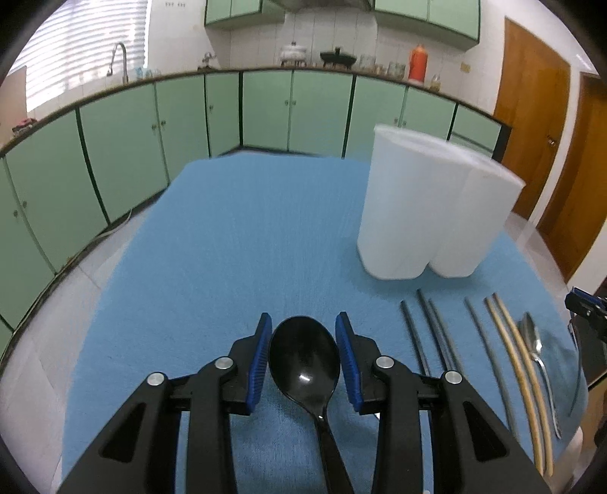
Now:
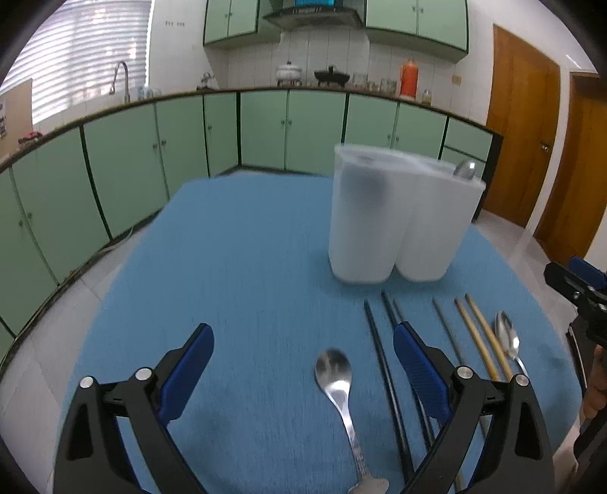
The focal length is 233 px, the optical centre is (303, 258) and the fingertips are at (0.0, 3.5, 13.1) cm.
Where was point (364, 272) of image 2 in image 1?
[400, 268]
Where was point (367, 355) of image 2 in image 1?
[408, 361]
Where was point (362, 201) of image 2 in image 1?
[409, 191]
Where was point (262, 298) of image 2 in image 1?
[289, 293]
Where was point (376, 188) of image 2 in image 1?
[426, 178]
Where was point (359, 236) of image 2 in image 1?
[401, 229]
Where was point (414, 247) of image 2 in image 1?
[452, 243]
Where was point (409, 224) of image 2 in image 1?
[451, 218]
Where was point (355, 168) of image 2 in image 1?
[409, 152]
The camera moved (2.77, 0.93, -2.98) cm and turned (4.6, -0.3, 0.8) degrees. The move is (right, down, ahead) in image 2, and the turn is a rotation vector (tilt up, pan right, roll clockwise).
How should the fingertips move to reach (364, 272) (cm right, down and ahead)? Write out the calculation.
Same point in image 1: (400, 268)
Lens distortion: too large to triangulate
Depth ≈ 22.3 cm
Right of the camera = (x − centre x) × depth ÷ focal length = (364 − 303) × 22.3 ÷ 233 = 5.8 cm
Down from the camera = (y − centre y) × depth ÷ focal length = (272 − 258) × 22.3 ÷ 233 = 1.3 cm
From the fingertips = (right, down, depth) − fingertips = (5.8, 1.3, 22.3) − (0.0, 3.5, 13.1) = (5.8, -2.2, 9.2) cm
Would closing now pinch that exact spot? no
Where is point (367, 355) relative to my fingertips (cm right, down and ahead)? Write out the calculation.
Same point in image 1: (408, 361)
Lens distortion: too large to triangulate
Depth ≈ 16.9 cm
Right of the camera ≈ 5.0 cm
Down from the camera ≈ 7.7 cm
From the fingertips = (right, down, depth) − fingertips = (5.0, 7.7, 16.9) − (0.0, 3.5, 13.1) = (5.0, 4.2, 3.8) cm
Would closing now pinch that exact spot? no
